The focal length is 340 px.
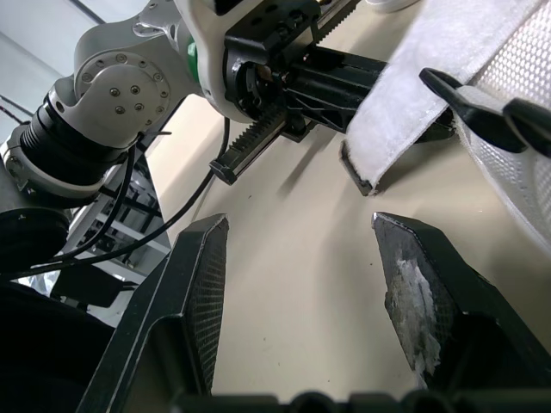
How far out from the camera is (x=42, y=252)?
242mm

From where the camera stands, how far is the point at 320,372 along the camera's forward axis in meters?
0.121

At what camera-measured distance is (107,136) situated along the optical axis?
7.89 inches

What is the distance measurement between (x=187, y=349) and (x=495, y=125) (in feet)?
0.248

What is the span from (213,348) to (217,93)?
0.397 feet

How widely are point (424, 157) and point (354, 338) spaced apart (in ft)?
0.255

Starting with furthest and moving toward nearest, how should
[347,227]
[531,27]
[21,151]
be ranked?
[21,151] > [347,227] > [531,27]

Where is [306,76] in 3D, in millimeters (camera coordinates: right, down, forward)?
(13, -59, 150)

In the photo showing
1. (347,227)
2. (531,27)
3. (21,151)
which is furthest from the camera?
(21,151)

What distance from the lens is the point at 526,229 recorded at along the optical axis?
9.1 cm

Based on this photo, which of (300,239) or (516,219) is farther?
(300,239)

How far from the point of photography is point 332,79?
143 millimetres

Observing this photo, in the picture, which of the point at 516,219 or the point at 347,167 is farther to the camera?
the point at 347,167

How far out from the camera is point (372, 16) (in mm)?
252

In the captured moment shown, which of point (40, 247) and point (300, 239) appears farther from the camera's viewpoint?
point (40, 247)

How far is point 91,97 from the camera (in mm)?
179

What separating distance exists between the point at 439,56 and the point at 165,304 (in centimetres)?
9.4

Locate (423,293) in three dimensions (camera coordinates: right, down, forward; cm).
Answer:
(3.1, 1.8, 7.1)

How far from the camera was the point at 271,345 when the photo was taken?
14.6 cm

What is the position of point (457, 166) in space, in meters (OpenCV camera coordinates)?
(0.067, -0.015, 0.124)

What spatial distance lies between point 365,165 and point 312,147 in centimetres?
7.5

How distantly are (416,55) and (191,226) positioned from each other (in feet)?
0.276

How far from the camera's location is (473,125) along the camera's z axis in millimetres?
72
